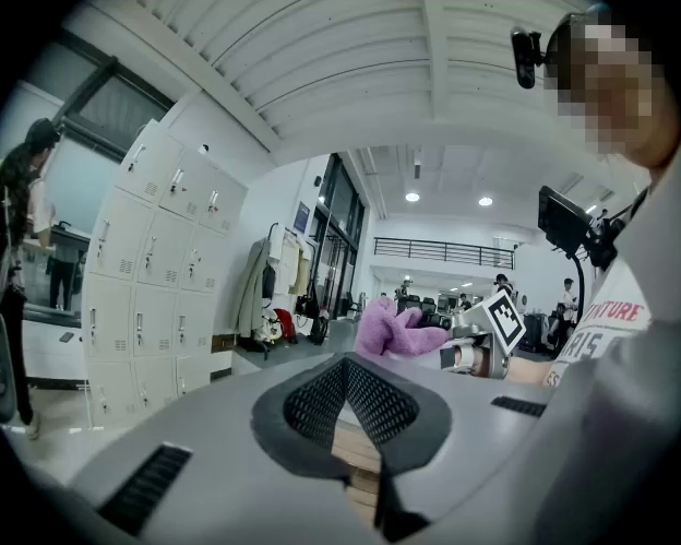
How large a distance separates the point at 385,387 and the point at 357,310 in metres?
5.548

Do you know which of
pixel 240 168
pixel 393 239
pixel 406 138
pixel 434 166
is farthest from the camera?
pixel 393 239

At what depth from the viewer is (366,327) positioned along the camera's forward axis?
0.140 m

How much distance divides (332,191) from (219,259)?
357.5 centimetres

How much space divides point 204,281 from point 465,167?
5.971 meters

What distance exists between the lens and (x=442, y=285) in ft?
20.861

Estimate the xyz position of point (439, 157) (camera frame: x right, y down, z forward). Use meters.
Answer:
(2.737, -3.220, 3.635)

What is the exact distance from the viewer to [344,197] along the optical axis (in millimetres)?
4946

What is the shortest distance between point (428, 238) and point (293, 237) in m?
6.067

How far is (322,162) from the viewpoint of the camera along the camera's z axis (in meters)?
2.942

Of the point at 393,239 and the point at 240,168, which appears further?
the point at 393,239

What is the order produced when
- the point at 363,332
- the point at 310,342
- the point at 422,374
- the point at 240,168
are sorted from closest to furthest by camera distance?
the point at 422,374 → the point at 363,332 → the point at 240,168 → the point at 310,342

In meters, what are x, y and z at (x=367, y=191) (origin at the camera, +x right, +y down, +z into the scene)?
(0.953, -2.919, 5.549)

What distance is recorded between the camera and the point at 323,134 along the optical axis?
153.4 cm

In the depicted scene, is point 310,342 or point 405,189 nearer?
point 310,342

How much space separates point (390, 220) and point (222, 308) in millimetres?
7091

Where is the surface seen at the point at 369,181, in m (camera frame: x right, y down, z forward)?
(1.002, -3.189, 5.314)

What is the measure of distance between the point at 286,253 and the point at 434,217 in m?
6.761

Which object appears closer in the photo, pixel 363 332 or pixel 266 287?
pixel 363 332

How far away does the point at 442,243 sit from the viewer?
19.757ft

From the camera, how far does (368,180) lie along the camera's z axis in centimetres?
526.3

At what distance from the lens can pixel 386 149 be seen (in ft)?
13.246

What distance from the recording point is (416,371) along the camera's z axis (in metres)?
0.075
